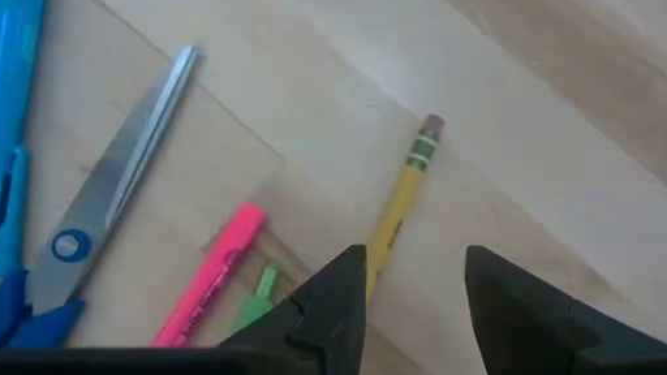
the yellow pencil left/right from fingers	Right 6 millimetres
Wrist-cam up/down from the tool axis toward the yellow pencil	Up
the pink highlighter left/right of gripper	Left
